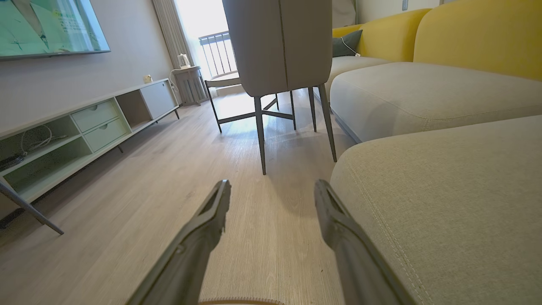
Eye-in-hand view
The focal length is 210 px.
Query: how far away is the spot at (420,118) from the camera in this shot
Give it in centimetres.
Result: The camera is 62.1 cm from the spot at (420,118).
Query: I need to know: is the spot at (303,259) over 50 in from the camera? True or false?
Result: False
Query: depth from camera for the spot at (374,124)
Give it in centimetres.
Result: Roughly 87.1 cm from the viewpoint.
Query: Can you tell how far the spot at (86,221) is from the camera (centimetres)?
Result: That's 109.1 cm.
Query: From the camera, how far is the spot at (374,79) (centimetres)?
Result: The camera is 107.8 cm from the spot at (374,79).
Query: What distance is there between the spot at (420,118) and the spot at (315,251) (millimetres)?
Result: Looks like 520 mm.
